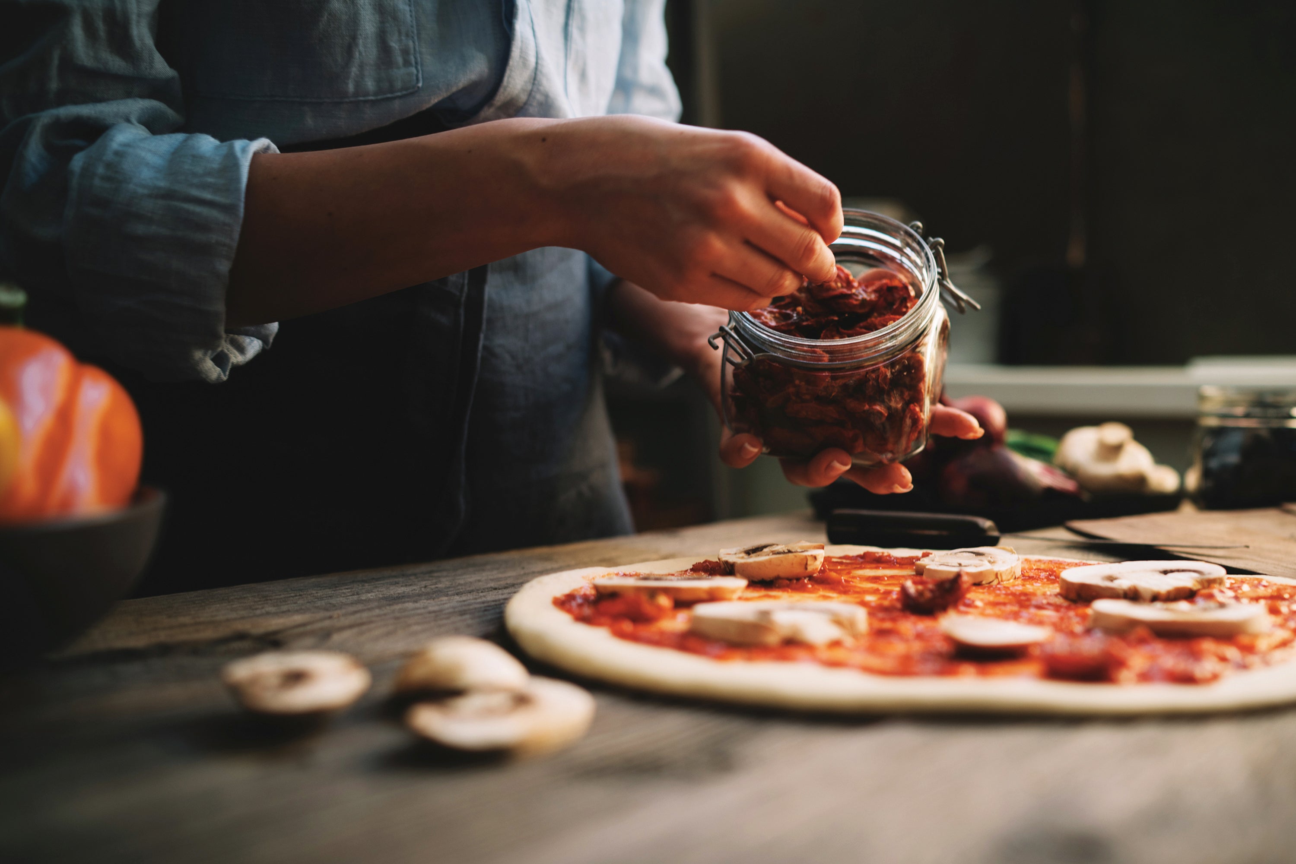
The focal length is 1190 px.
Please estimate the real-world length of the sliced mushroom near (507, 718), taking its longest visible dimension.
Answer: ~5.3 cm.
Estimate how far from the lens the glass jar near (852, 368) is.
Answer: ~48.5 cm.
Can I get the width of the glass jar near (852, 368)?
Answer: ~9.7 cm.
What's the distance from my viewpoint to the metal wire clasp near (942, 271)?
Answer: ~54.2 cm.
